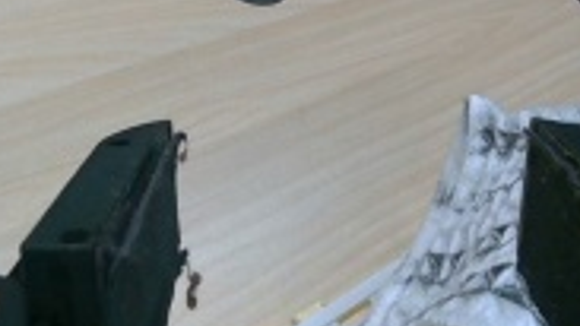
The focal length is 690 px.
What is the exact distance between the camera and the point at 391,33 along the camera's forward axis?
0.454 m

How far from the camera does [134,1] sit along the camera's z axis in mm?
401

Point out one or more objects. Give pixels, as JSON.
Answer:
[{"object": "cloth", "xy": [492, 200]}]

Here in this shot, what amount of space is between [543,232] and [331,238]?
274 millimetres

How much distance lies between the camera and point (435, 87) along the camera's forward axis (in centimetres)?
44.3

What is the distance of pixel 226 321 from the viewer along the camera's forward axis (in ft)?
1.078

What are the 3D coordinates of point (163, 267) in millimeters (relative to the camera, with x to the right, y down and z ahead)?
(-17, 14, 92)

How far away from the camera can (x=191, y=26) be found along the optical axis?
404mm

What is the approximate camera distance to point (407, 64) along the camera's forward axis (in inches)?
17.53

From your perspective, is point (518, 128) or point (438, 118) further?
point (438, 118)

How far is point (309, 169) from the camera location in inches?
15.06

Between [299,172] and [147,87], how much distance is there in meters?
0.096

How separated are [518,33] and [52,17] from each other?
32.1 cm

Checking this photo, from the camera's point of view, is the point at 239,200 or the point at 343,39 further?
the point at 343,39

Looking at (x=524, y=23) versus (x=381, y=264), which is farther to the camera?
(x=524, y=23)

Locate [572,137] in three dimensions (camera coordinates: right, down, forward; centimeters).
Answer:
(3.9, -0.4, 9.4)

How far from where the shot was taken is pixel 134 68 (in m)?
0.379

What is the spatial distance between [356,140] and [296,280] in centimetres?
9.6
